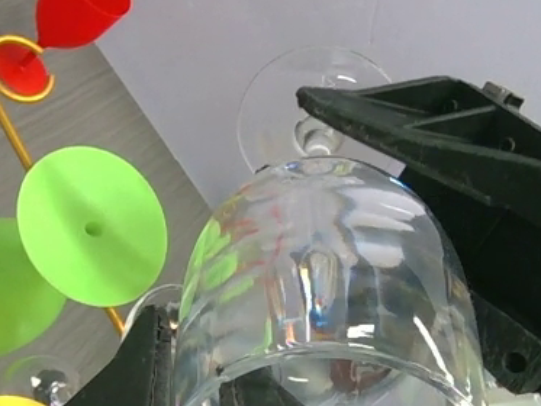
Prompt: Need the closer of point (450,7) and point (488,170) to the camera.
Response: point (488,170)

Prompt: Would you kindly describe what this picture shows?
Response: A black gripper is around an upside-down clear glass with a stem and round base, beside bright green and red cup-like items and a gold-coloured rod, with grey surfaces behind.

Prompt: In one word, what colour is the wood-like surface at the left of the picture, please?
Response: Grey

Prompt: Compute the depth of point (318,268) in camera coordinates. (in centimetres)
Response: 11.4

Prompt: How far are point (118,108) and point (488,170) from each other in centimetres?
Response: 72.5

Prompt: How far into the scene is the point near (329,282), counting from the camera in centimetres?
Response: 11.1

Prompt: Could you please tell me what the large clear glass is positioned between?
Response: The black gripper's jaws

